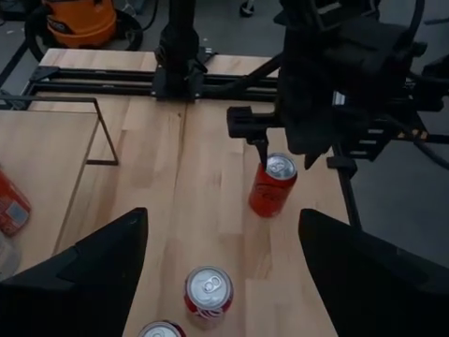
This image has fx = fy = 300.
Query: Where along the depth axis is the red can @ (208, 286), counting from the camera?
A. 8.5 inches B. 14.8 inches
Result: B
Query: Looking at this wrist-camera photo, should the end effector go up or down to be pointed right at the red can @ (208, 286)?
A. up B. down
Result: B
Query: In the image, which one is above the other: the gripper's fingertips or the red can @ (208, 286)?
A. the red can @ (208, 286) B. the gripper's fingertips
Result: B
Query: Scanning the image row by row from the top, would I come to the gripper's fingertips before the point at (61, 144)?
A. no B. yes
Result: A
